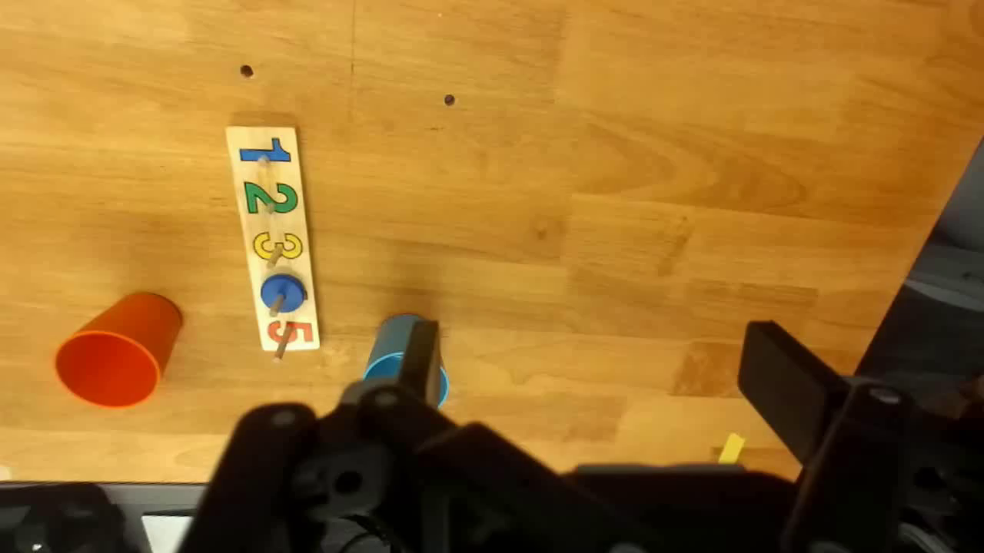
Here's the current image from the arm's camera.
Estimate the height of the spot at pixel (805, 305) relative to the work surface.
0.000 m
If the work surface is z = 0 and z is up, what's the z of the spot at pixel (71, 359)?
0.073 m
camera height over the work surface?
0.485 m
